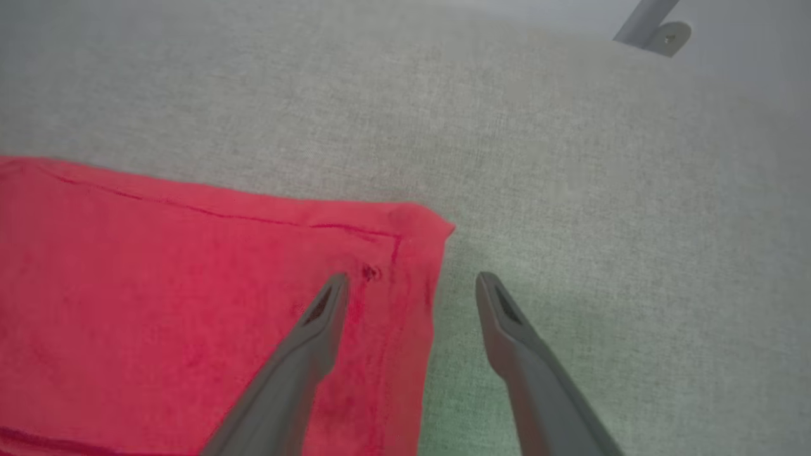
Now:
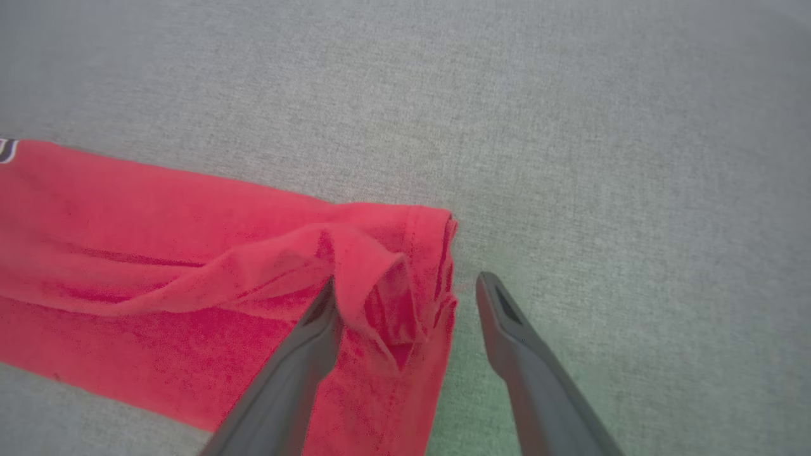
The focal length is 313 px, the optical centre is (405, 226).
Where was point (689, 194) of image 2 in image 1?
[683, 405]
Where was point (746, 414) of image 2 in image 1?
out of view
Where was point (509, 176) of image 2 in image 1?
[489, 402]
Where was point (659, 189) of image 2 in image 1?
[652, 402]
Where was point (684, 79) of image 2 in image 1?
[685, 231]
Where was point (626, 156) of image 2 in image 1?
[620, 357]
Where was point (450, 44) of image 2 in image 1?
[418, 193]
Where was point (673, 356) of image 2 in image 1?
out of view
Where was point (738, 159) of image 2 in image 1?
[735, 346]
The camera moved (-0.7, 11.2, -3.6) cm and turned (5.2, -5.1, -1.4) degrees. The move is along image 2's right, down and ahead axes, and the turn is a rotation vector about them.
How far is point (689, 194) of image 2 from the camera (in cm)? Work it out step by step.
Match in image 1: (683, 405)
Lens distortion: too large to triangulate
Depth by eye ≈ 15.2 cm
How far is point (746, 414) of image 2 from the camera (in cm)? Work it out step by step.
Match in image 1: out of view, so can't triangulate
Depth by eye ≈ 11.6 cm
